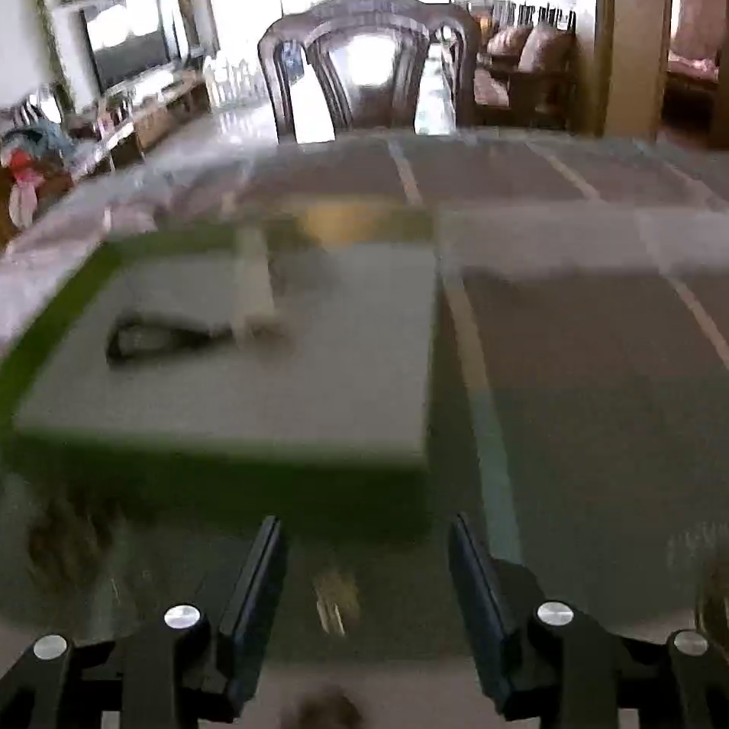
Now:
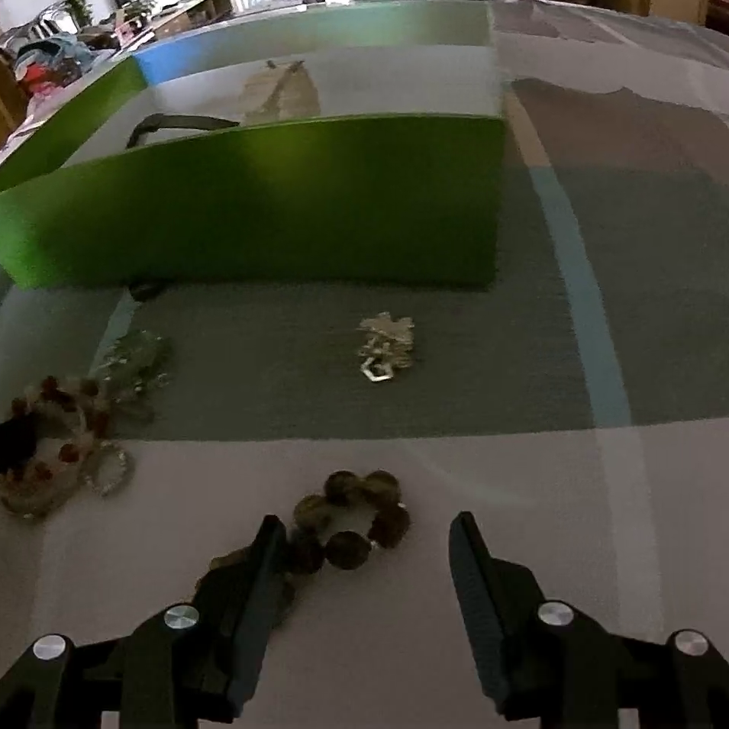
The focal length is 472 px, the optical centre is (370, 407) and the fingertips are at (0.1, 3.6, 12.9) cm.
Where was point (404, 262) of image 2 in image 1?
[350, 525]
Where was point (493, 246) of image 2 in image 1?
[424, 507]
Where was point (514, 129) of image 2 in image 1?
[458, 339]
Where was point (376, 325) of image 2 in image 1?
[327, 586]
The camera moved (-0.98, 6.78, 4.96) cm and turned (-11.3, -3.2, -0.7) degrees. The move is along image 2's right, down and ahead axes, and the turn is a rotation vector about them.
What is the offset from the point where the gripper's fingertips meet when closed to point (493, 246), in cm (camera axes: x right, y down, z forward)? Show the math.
In image 1: (424, 507)
Lens distortion: too large to triangulate
Estimated depth ≈ 15.8 cm
Right of the camera ≈ 4.4 cm
Down from the camera ≈ -5.8 cm
Offset = (right, down, depth) − fingertips = (4.4, -5.8, 15.8) − (0.1, 3.6, 12.9) = (4.3, -9.4, 2.9) cm
Between the fingers? no
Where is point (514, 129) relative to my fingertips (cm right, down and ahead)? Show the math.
In image 1: (458, 339)
Lens distortion: too large to triangulate
Estimated depth ≈ 24.3 cm
Right of the camera ≈ 8.8 cm
Down from the camera ≈ -17.1 cm
Offset = (right, down, depth) − fingertips = (8.8, -17.1, 24.3) − (0.1, 3.6, 12.9) = (8.7, -20.7, 11.4) cm
Between the fingers? no
